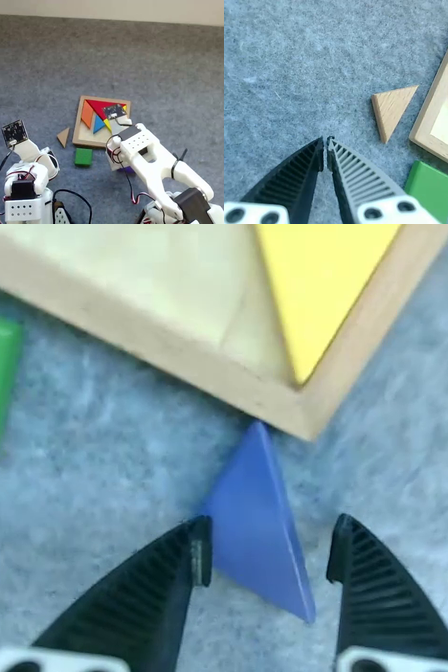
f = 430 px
From where the camera is, is the yellow triangle @ (325, 265) the more distant one compared to the darker blue triangle @ (258, 523)? (Y/N)
N
What distance separates the darker blue triangle @ (258, 523) from the spot at pixel (144, 234) (inches)?
Just about 2.8 inches.
Find the real distance, not the image one, between the spot at pixel (326, 590) and the yellow triangle @ (325, 265). (Unit: inches)
Somewhere around 3.8 inches.
Please identify which of the spot at pixel (203, 433) and the spot at pixel (326, 590) is nearest the camera.
The spot at pixel (203, 433) is closest.
distance camera the spot at pixel (281, 549)
(Unit: inches)
Approximately 4.4 inches.
Quick check: how far is the spot at pixel (203, 433) from the spot at pixel (422, 332) (inches)?
It's about 2.3 inches.
From the spot at pixel (215, 368), how far is the spot at pixel (344, 430) (inches)?
They're about 1.5 inches apart.
